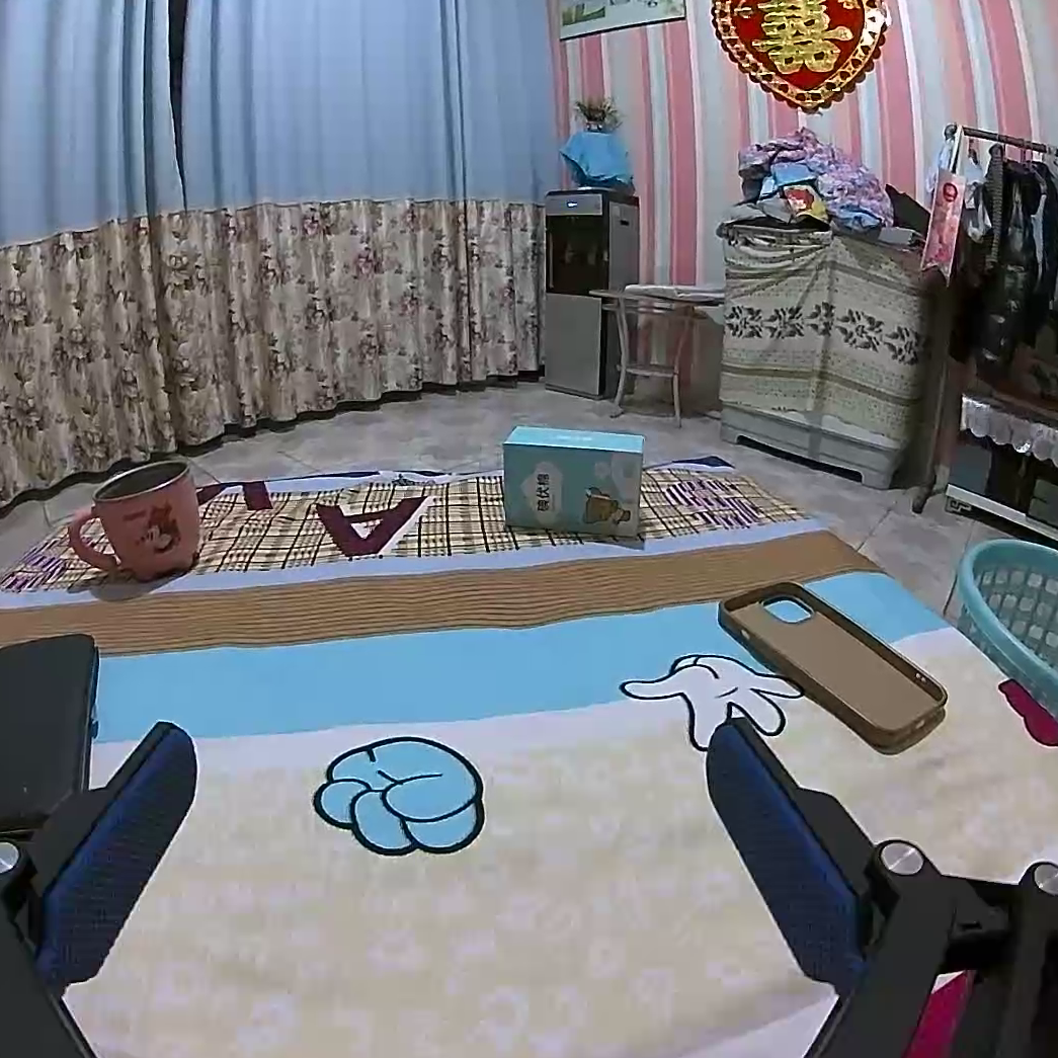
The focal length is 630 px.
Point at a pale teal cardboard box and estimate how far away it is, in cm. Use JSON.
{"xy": [562, 477], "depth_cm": 47.2}
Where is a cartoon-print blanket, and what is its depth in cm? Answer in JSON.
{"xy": [450, 916], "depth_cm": 19.7}
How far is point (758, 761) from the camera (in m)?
0.086
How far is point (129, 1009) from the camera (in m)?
0.151
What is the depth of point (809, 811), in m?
0.073
